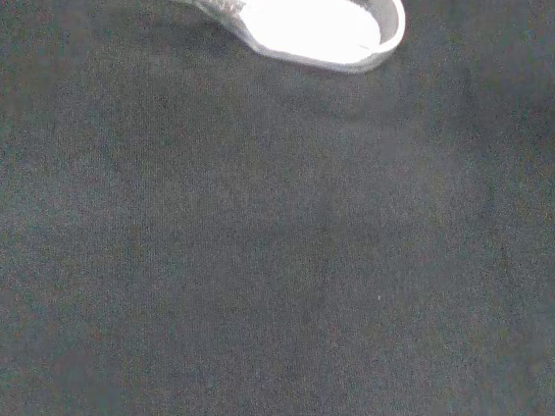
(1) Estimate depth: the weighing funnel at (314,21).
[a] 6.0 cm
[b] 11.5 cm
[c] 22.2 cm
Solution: c
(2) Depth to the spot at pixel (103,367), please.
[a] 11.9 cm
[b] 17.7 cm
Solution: b
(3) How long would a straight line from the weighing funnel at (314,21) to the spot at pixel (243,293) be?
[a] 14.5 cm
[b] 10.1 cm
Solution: b
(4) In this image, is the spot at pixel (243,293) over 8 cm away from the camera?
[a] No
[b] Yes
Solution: b
